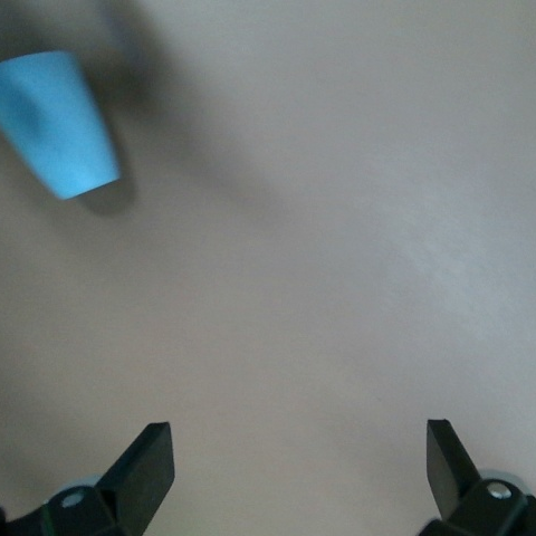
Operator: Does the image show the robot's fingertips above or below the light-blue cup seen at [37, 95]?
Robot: Below.
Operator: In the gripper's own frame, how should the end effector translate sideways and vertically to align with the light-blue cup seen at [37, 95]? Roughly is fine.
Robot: 9 in to the left and 7 in up.
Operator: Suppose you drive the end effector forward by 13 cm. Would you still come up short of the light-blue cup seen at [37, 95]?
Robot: Yes.
